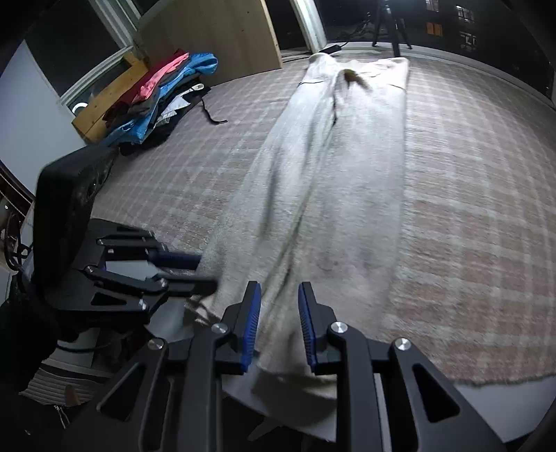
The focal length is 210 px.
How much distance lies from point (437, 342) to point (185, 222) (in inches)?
9.74

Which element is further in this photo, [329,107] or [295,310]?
[329,107]

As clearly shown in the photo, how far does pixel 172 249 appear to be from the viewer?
0.203 metres

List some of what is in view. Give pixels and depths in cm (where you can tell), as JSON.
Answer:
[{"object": "wooden board", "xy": [215, 35]}, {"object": "black strap", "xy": [209, 116], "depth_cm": 35.7}]

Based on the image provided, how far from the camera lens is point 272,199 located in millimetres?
176

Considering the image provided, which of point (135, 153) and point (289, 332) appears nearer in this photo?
point (289, 332)

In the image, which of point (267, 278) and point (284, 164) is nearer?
point (267, 278)

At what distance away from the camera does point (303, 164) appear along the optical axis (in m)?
0.187

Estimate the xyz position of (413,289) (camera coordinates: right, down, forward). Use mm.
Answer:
(87, 37, 114)

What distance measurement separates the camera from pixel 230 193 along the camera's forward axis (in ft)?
0.700

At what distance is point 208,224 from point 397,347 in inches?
7.30

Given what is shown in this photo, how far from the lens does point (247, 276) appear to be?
0.151 metres

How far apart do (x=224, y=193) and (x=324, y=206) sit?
109mm

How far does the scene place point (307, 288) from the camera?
0.364 ft

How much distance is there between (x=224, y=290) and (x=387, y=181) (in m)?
0.154

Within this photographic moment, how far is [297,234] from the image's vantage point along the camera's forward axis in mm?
158

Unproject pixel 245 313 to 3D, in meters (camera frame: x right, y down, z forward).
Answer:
(-0.014, 0.036, 0.090)

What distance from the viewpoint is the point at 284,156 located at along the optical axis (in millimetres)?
197
